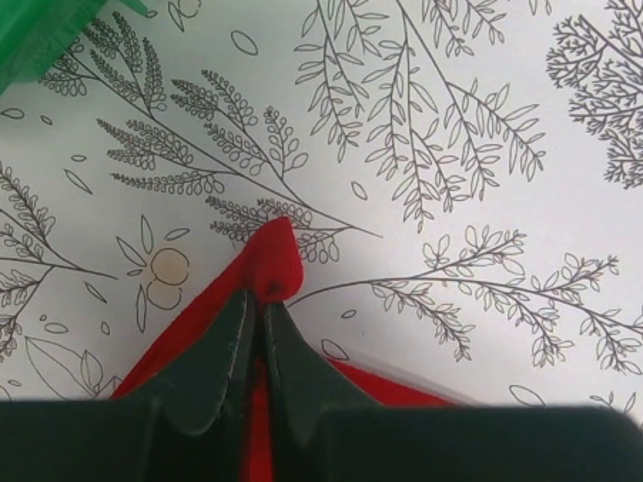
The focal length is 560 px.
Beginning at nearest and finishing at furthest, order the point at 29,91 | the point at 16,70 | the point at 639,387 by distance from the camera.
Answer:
the point at 16,70 < the point at 29,91 < the point at 639,387

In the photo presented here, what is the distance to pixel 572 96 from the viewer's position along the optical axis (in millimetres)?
146

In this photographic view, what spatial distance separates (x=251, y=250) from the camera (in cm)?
14.8

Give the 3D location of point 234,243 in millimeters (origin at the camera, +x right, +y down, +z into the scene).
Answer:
(-23, 1, 148)

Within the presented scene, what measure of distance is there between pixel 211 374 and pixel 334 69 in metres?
0.085

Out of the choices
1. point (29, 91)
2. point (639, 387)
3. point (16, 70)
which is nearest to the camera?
point (16, 70)

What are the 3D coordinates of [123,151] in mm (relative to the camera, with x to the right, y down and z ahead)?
(-52, -23, 141)

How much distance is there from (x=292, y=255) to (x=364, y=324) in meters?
0.028

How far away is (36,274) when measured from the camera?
146mm

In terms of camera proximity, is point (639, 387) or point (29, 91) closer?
point (29, 91)

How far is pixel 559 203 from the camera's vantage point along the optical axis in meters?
0.152

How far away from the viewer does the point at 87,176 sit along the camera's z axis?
0.465 ft

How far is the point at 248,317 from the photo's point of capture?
12.4cm

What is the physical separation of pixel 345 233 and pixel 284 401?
2.97 inches

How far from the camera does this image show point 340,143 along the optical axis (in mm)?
145

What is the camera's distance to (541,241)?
0.503ft

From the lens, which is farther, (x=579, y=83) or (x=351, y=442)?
(x=579, y=83)

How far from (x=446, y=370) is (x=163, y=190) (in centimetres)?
9.2

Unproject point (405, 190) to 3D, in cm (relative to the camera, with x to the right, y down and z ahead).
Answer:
(2.1, -1.3, 14.8)

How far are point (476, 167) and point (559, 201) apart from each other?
0.024m

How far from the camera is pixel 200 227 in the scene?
14.7 centimetres

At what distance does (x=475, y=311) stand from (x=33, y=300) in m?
0.122

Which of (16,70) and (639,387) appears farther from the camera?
(639,387)
